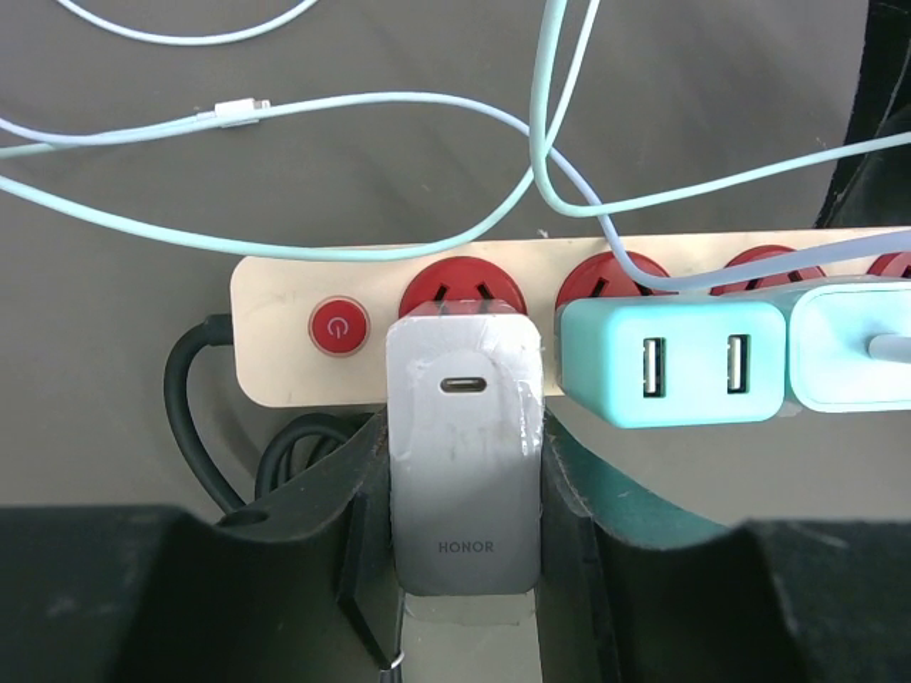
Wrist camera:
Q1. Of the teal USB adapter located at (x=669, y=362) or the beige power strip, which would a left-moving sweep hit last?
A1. the beige power strip

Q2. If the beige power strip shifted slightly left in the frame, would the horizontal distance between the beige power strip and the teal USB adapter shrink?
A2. no

